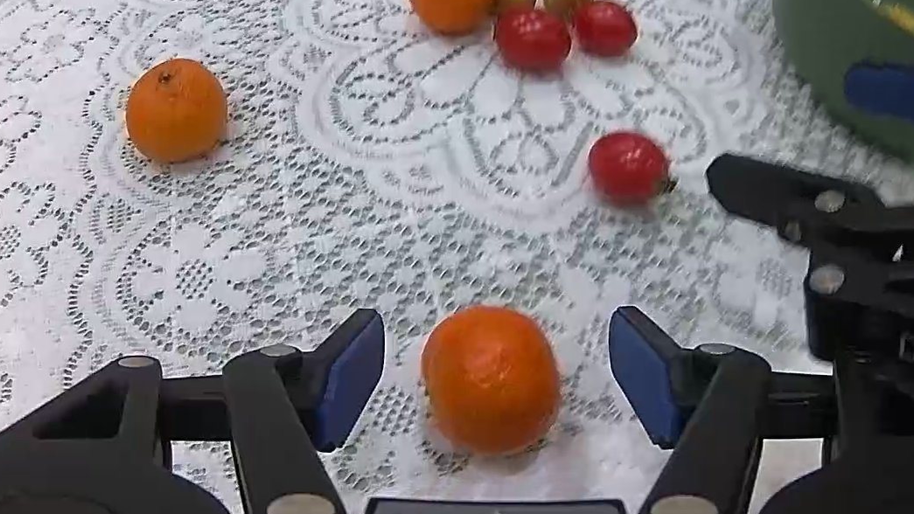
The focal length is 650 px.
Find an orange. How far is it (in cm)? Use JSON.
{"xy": [490, 379], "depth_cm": 16.7}
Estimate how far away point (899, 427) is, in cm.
7.5
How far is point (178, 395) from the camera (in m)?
0.088
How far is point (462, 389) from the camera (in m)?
0.167
